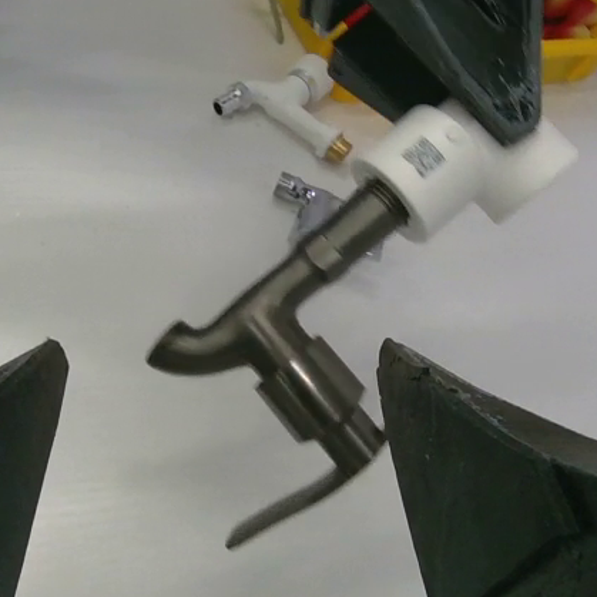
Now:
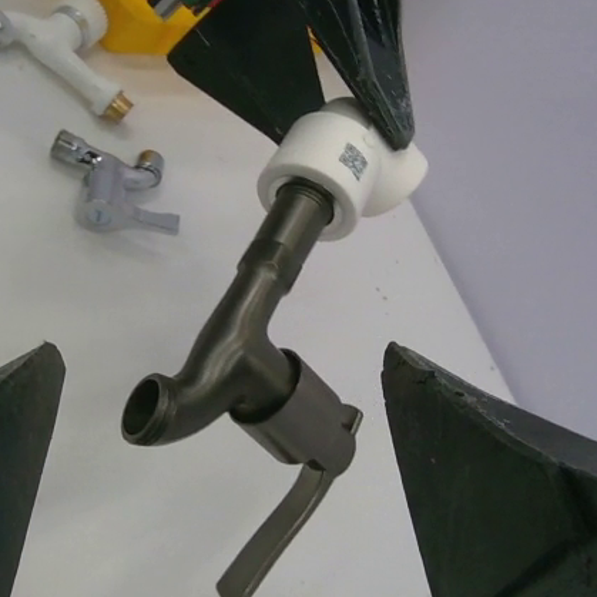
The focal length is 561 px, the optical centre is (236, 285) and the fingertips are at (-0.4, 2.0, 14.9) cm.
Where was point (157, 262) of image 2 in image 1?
[368, 289]
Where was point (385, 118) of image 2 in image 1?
[478, 109]
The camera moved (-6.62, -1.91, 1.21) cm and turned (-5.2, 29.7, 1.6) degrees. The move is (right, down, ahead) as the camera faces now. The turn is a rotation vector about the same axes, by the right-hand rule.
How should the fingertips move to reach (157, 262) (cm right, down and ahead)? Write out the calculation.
In image 1: (368, 289)
Lens distortion: small
With the camera's turn undone = (368, 289) rotated by (5.2, -29.7, -1.6) degrees = (69, 237)
Shift in x = 69 - 157 = -88 px
Pixels from centre = 69 - 236 = -167 px
Depth = (focal length · move right - pixels from centre · move ahead) / shift = (561 · (-6.62) - (-167) · 1.21) / (-88) = (-3713.82 - (-202.07)) / (-88) = -3511.75 / (-88) = 39.9 cm
Right of the camera = (x - centre x) · depth / focal length = (157 - 236) · 39.9 / 561 = -5.6 cm
Down from the camera = (y - centre y) · depth / focal length = (262 - 285) · 39.9 / 561 = -1.6 cm
From the fingertips = (right, down, depth) - fingertips = (-5.6, -1.6, 39.9) - (-0.4, 2.0, 14.9) = (-5.2, -3.6, 25.0) cm
Is that point where the fingertips would close? no
